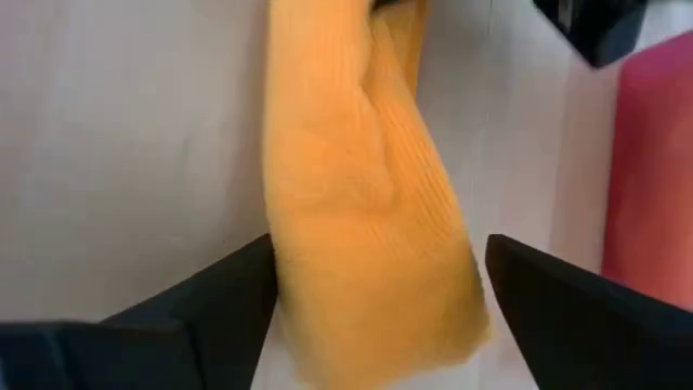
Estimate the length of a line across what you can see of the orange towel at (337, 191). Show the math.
Real size ≈ 5.2 cm
Edge pixels: (267, 205), (444, 170)
Apparent size = sqrt((444 - 267)^2 + (205 - 170)^2) = 180 px
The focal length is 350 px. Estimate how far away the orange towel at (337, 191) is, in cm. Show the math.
Depth = focal length * real size / apparent size = 350 * 5.2 / 180 = 10.1 cm
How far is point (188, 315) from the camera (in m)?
0.06
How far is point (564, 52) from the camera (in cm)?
21.7
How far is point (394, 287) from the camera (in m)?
0.10
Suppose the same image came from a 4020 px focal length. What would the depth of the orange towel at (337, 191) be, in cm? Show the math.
Depth = focal length * real size / apparent size = 4020 * 5.2 / 180 = 116.1 cm
